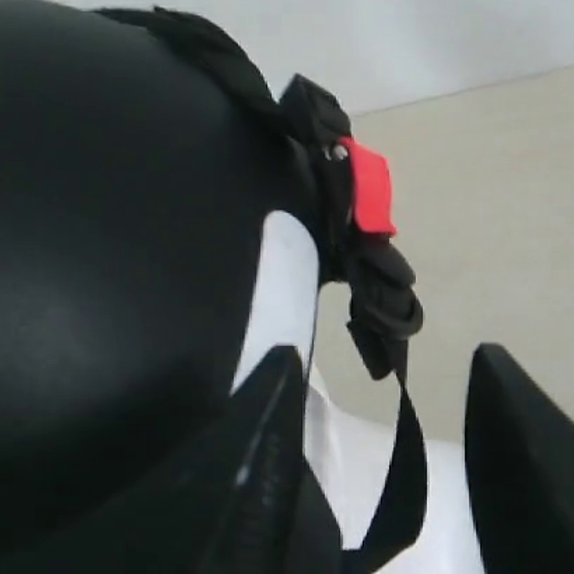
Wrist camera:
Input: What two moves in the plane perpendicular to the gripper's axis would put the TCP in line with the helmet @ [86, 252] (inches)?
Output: 2.0 in left and 0.9 in up
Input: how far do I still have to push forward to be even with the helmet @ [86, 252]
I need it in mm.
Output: 7 mm
